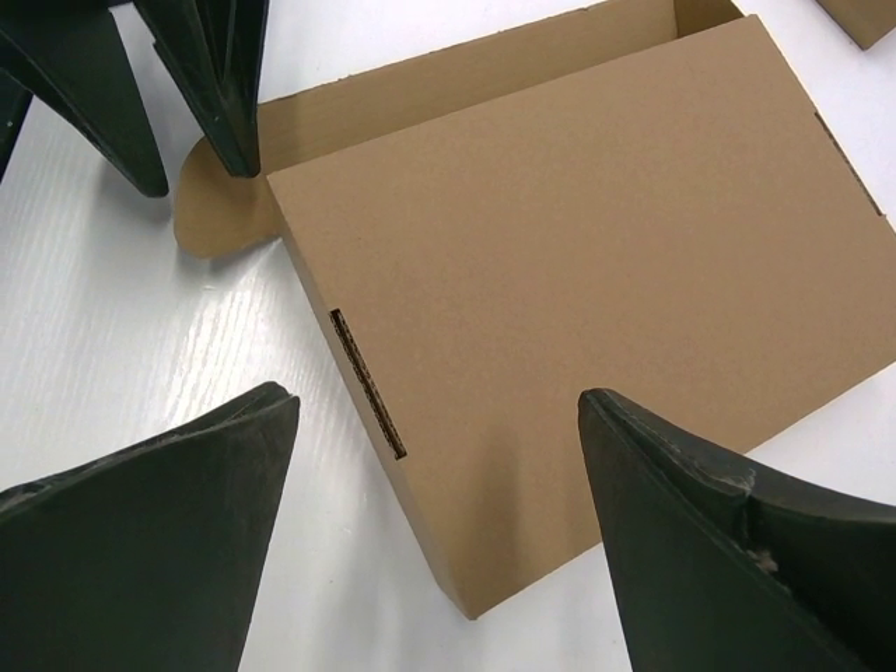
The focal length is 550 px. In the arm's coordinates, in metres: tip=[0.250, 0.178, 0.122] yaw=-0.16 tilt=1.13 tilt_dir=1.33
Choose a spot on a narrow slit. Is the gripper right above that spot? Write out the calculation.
Narrow slit: at (367, 382)
Spot straight below the gripper: (408, 423)
Offset right in the picture ≈ -0.015 m
Offset up in the picture ≈ 0.014 m
Picture right, in the arm's axes = (cos(yaw), sin(yaw)) = (cos(-0.16), sin(-0.16)) = (0.987, -0.159)
Picture up, in the arm's axes = (-sin(yaw), cos(yaw)) = (0.159, 0.987)
Move = offset right * picture right + offset up * picture up = -0.015 * (0.987, -0.159) + 0.014 * (0.159, 0.987) = (-0.013, 0.016) m
Target = tip + move = (0.250, 0.178) + (-0.013, 0.016) = (0.237, 0.194) m
Length of the move = sqrt((-0.013)^2 + 0.016^2) = 0.021 m
Lined up (within 0.02 m)? 0.021 >= 0.02, so no
